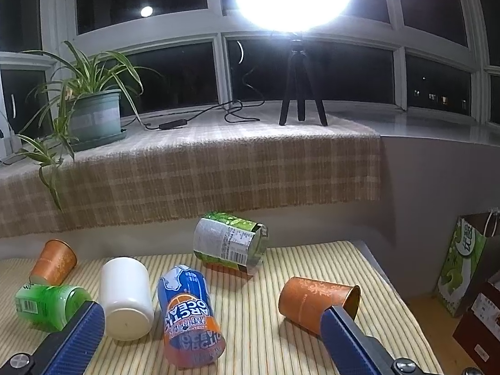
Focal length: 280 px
With the orange cup at (54, 263) as the goal, is the required motion of the green-white cup at (231, 242) to the left or to the right in the image?
Answer: left
From the camera's view, compared with the blue-orange cup at (192, 318), is the orange cup at (54, 263) right or left?
Answer: left
Is the blue-orange cup at (192, 318) too wide to go between the gripper's fingers at their full opening of 7 cm? True or false?
Answer: false
Destination is the orange cup at (54, 263). Moving the blue-orange cup at (192, 318) there: closer to the camera or farther from the camera?
Answer: farther
To place the blue-orange cup at (192, 318) at the green-white cup at (231, 242), would a person move it down or up in the picture?
Answer: up
